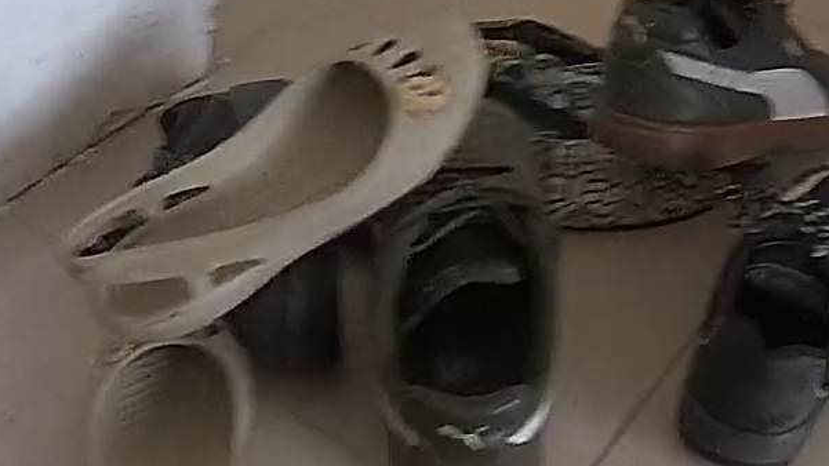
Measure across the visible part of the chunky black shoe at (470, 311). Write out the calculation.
Actual size ≈ 8.7 cm
Opposite edges: (375, 311), (555, 311)
Size in pixels = 555 - 375 = 180 px
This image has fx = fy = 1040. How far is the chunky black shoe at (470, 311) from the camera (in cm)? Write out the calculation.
Distance from the camera = focal length · actual size / size in pixels = 1040 · 8.7 / 180 = 50.3 cm
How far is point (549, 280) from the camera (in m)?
0.500
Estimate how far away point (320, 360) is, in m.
0.542
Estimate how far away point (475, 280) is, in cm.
50.8
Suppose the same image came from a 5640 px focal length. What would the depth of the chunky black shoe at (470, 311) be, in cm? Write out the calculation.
Distance from the camera = focal length · actual size / size in pixels = 5640 · 8.7 / 180 = 272.6 cm
